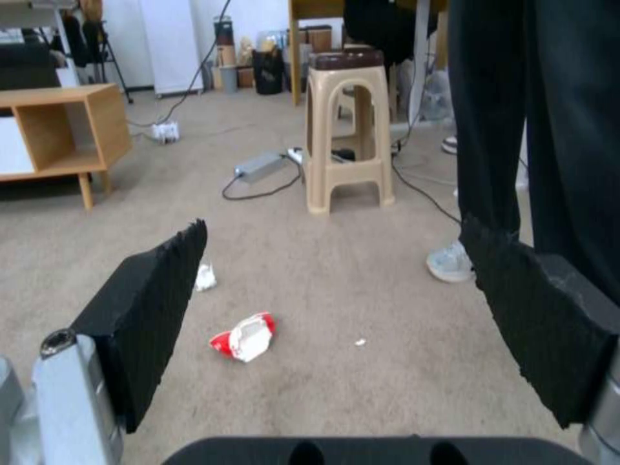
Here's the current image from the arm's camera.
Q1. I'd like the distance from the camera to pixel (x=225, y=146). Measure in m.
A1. 2.14

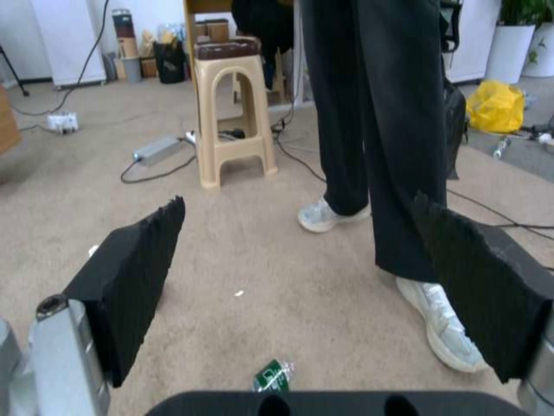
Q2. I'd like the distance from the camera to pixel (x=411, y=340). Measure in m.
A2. 0.70

